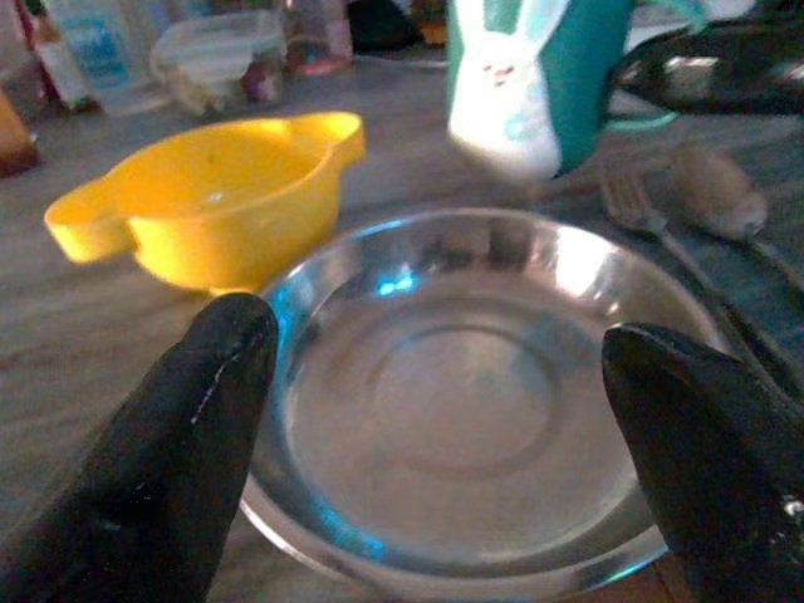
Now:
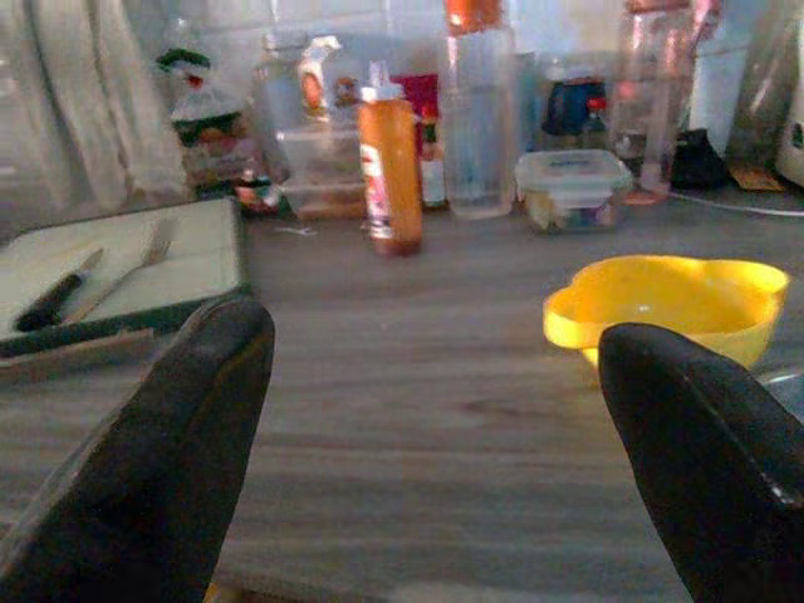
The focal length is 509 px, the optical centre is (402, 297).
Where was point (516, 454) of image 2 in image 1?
[30, 418]
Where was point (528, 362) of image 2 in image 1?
[106, 285]
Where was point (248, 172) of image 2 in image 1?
out of view
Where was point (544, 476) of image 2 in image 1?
[53, 440]
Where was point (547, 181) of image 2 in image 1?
[178, 51]
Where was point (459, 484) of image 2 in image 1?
out of view
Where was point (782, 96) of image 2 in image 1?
out of view
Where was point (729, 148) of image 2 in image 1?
[420, 2]
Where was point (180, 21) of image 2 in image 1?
out of view
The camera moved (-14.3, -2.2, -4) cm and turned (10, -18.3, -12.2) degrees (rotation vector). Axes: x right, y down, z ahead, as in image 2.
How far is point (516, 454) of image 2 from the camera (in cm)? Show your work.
In image 1: (30, 418)
Lens distortion: small
With the camera's turn undone = (30, 418) rotated by (-10, 18.3, 12.2) degrees = (205, 431)
Disparity in x = 205 - 516 = -311 px
Pixels from centre = 205 - 402 = -197 px
Depth = (focal length * move right - pixels from centre * move ahead) / disparity = (509 * (-14.3) - (-197) * (-4)) / (-311) = (-7278.7 - 788) / (-311) = -8066.7 / (-311) = 25.9 cm
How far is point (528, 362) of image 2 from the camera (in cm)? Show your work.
In image 1: (106, 285)
Lens distortion: small
With the camera's turn undone = (106, 285) rotated by (-10, 18.3, 12.2) degrees = (293, 331)
Disparity in x = 293 - 528 = -235 px
Pixels from centre = 293 - 402 = -109 px
Depth = (focal length * move right - pixels from centre * move ahead) / disparity = (509 * (-14.3) - (-109) * (-4)) / (-235) = (-7278.7 - 436) / (-235) = -7714.7 / (-235) = 32.8 cm
